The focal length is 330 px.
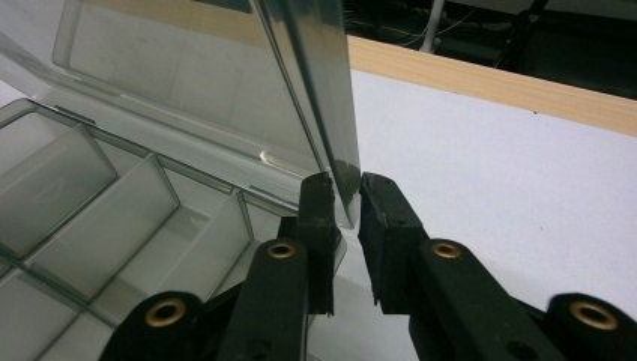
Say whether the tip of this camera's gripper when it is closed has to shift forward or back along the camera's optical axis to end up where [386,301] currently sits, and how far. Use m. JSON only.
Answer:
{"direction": "back", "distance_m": 0.037}

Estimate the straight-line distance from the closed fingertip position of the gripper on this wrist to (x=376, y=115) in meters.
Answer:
0.137

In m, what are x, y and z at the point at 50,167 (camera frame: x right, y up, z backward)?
(-0.132, 0.006, -0.160)

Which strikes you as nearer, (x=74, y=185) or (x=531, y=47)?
(x=74, y=185)

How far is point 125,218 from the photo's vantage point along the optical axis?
0.150 metres

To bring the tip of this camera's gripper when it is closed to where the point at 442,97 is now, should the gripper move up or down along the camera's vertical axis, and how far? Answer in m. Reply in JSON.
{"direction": "up", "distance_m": 0.069}

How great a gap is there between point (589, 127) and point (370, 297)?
7.82 inches

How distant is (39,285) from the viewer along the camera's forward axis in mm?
121

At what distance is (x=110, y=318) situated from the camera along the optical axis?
0.143m

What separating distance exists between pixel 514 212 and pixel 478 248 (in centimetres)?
3.5

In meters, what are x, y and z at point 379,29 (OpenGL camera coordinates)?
(0.311, 0.763, -1.649)

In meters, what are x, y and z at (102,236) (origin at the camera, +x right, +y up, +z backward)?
(-0.094, -0.025, -0.142)

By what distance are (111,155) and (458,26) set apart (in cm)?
183.5

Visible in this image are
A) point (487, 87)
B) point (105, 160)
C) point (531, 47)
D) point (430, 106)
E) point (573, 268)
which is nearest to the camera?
point (573, 268)

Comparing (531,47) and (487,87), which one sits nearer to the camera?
(487,87)

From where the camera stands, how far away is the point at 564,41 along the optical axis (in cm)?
74.3

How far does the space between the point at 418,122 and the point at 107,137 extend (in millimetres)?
188

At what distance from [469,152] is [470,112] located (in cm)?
4.2

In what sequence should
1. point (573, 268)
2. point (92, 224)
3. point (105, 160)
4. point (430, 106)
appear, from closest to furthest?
point (92, 224), point (573, 268), point (105, 160), point (430, 106)

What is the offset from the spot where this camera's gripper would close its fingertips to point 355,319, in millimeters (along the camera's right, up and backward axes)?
(8, -55, -31)

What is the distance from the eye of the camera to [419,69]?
31.5cm

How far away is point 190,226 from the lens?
174 mm

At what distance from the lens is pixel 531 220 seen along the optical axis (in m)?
0.176

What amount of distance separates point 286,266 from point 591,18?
109.5cm

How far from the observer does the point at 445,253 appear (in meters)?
0.067

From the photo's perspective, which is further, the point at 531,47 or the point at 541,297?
the point at 531,47

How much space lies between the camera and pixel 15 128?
0.578 ft
